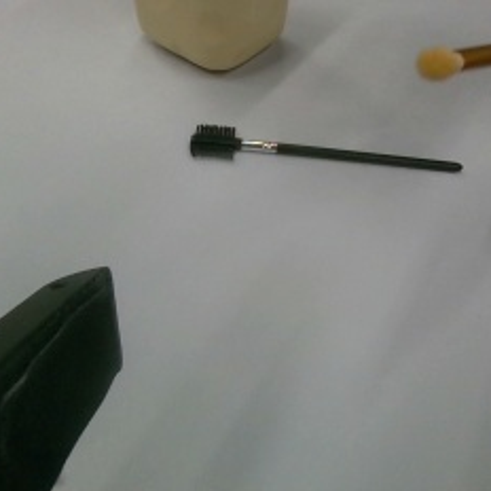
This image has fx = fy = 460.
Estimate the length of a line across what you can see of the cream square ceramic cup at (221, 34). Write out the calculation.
True size ≈ 8.7 cm
Endpoints: (147, 34), (278, 34)
Size in pixels = 278 − 147 = 131 px
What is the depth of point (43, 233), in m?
0.218
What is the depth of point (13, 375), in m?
0.061
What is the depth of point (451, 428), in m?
0.189
